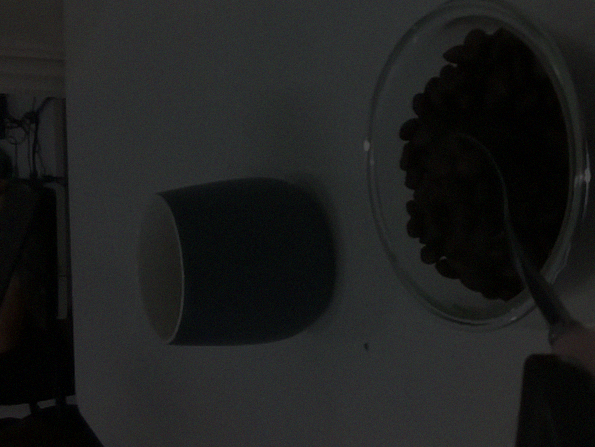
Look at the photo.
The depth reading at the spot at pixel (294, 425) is 46.7 centimetres.
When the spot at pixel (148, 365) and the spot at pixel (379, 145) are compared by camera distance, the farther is the spot at pixel (148, 365).
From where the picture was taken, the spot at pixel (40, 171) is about 151.7 centimetres away.
